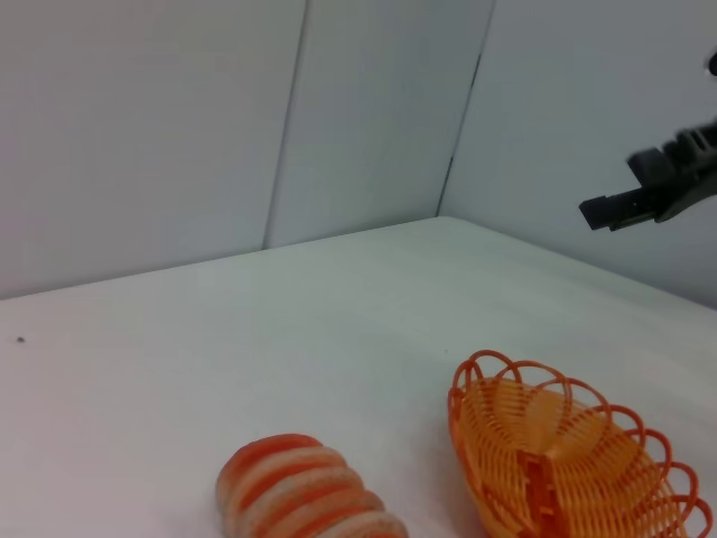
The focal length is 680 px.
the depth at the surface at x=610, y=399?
Around 49.5 centimetres.
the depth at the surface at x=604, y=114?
Around 78.7 centimetres.
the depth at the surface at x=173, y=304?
Around 48.9 centimetres.
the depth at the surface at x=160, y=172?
Around 50.0 centimetres.
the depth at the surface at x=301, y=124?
Around 60.6 centimetres.
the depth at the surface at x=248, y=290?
Around 54.1 centimetres.
